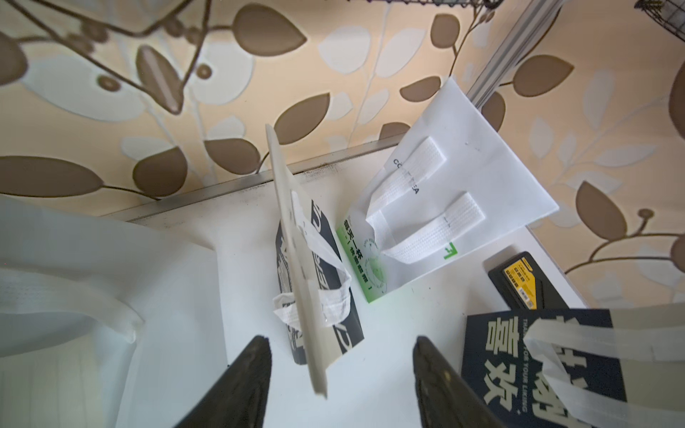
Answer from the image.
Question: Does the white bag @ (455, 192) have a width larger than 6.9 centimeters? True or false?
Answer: True.

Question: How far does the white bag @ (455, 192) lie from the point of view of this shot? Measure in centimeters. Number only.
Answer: 21.6

